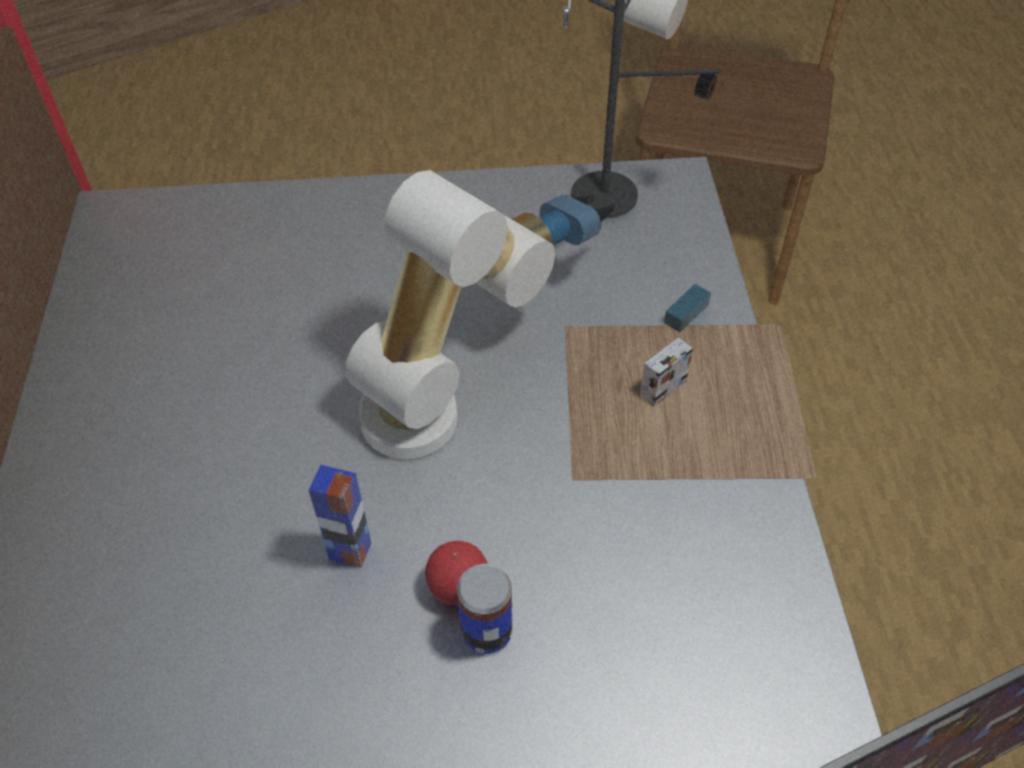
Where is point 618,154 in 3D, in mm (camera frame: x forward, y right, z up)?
(3097, 321, 691)

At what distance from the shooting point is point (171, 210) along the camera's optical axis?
1.845 m

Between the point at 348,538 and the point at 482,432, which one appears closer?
the point at 348,538

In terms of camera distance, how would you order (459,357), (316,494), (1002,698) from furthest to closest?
(459,357) > (316,494) > (1002,698)

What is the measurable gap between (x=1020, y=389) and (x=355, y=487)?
1900 millimetres

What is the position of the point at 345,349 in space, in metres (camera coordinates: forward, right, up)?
(1.635, -0.265, 0.055)

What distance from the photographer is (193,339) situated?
1651mm

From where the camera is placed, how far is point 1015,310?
8.809 ft

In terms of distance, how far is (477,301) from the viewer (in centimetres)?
169.9

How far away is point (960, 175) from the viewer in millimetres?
3025

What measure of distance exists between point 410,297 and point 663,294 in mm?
520

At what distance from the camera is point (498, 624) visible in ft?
4.100

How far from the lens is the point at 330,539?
1.349 m

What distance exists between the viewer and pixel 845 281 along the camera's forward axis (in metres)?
2.756

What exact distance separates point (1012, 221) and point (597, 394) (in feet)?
6.243

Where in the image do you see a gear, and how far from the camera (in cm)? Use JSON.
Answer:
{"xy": [705, 86], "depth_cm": 156.7}

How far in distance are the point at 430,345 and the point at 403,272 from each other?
107 millimetres

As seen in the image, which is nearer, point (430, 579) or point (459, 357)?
point (430, 579)
